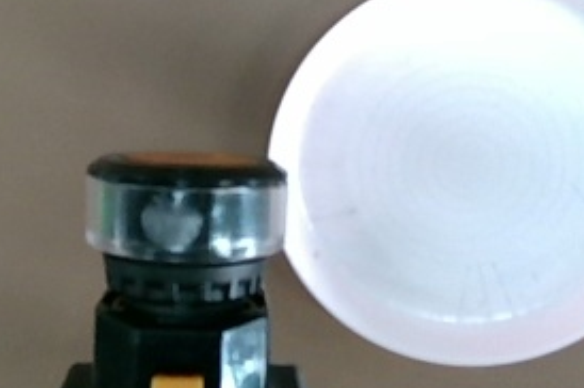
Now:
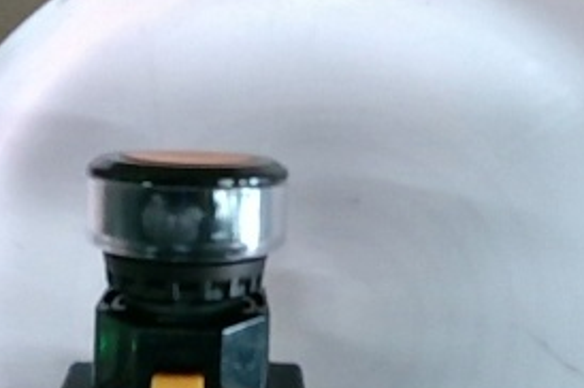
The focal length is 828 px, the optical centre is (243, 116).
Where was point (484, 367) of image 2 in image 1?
[545, 195]
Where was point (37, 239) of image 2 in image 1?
[341, 102]
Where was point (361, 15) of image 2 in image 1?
[518, 17]
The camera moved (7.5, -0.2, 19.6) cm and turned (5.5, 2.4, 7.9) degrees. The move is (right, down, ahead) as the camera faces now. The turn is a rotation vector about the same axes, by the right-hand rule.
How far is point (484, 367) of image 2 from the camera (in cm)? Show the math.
Match in image 1: (545, 195)
Lens distortion: small
With the camera's turn undone = (545, 195) rotated by (-5.5, -2.4, -7.9) degrees = (523, 234)
Disparity in y = 234 − 367 = -133 px
Pixels from centre = 234 − 116 = 118 px
Depth = (focal length × move down − pixels from centre × move ahead) ÷ disparity = (828 × (-0.2) − 118 × 19.6) ÷ (-133) = (-165.6 − 2312.8) ÷ (-133) = -2478.4 ÷ (-133) = 18.6 cm
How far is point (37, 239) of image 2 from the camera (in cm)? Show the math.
Match in image 1: (341, 102)
Lens distortion: small
With the camera's turn undone = (341, 102) rotated by (-5.5, -2.4, -7.9) degrees = (309, 170)
Disparity in x = 309 − 37 = 272 px
Pixels from centre = 309 − 243 = 66 px
Depth = (focal length × move right − pixels from centre × move ahead) ÷ disparity = (828 × 7.5 − 66 × 19.6) ÷ 272 = (6210 − 1293.6) ÷ 272 = 4916.4 ÷ 272 = 18.1 cm
